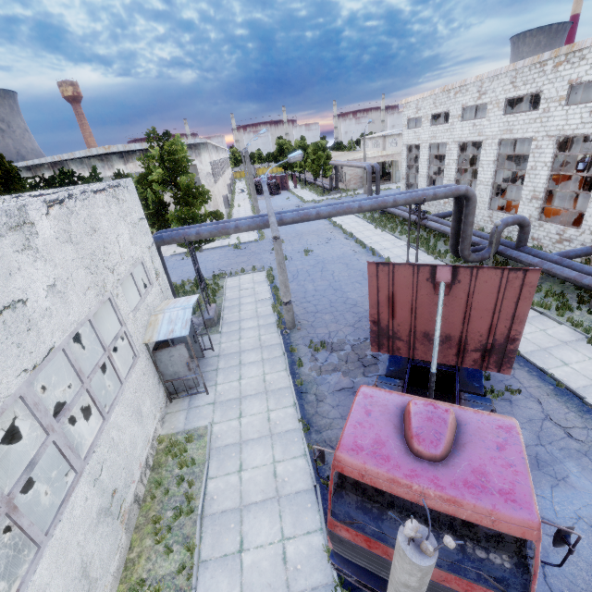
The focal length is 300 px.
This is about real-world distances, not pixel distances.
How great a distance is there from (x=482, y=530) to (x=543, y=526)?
12.1ft

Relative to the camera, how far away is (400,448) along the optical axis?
4.80 m

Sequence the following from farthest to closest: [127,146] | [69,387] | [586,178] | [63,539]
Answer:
[127,146] > [586,178] > [69,387] > [63,539]

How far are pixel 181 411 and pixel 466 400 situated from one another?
9617 millimetres

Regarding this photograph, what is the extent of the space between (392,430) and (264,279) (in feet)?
56.7

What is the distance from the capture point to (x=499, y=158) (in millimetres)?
23109

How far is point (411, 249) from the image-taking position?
23.3 m

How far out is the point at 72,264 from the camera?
728cm

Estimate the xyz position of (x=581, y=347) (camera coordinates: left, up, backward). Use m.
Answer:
(-11.12, -2.00, -11.53)

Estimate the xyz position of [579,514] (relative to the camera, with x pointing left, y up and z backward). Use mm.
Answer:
(-6525, -5035, -6812)

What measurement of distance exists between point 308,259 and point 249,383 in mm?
14078

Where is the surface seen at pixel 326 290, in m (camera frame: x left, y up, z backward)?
(-1.95, 0.32, -18.66)

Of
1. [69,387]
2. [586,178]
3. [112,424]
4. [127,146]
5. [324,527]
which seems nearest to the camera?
[324,527]

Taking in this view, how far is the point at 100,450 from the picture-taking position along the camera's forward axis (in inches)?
275

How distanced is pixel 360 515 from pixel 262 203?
51944 millimetres

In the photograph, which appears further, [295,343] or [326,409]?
[295,343]

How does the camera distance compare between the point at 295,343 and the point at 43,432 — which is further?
the point at 295,343

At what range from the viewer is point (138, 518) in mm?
7941

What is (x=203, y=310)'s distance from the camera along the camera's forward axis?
60.3ft

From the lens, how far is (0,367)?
4.88 metres

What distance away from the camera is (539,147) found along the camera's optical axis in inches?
747

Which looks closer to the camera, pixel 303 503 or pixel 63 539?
pixel 63 539

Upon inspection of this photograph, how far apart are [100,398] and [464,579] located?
43.3ft
